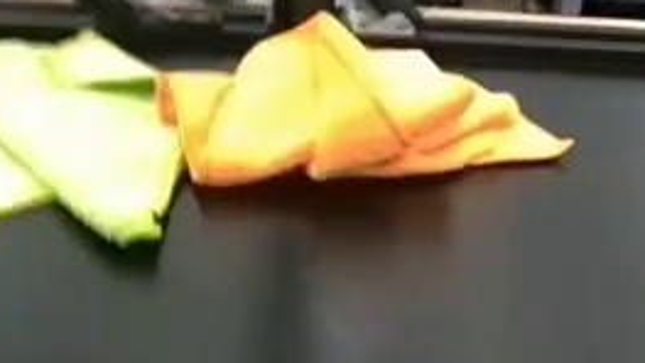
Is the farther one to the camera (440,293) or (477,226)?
(477,226)

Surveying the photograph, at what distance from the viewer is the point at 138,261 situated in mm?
340

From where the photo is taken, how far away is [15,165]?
408 millimetres

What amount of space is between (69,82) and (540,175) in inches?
11.40

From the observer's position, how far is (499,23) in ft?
2.219

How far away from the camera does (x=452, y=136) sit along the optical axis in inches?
16.84

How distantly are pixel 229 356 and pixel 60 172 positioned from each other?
150 millimetres

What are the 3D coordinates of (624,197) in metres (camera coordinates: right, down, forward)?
(0.162, 0.009, 0.419)

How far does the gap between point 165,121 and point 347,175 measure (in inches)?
4.27

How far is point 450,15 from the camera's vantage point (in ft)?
2.258

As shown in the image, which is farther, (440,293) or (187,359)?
(440,293)

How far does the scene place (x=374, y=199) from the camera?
402mm

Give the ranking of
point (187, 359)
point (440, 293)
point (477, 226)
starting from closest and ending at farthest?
1. point (187, 359)
2. point (440, 293)
3. point (477, 226)

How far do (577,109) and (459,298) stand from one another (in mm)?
267

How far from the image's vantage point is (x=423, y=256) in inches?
13.91

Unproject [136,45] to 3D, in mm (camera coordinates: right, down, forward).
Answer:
(-135, -98, 607)

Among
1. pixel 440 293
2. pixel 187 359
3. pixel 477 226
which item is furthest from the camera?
pixel 477 226

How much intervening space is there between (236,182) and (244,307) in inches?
4.42

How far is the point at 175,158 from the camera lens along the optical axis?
0.412 meters

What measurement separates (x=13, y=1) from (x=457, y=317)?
1.562 ft

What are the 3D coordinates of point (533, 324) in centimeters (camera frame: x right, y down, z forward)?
(8.4, 5.7, 30.9)

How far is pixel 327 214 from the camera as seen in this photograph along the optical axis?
0.386 m
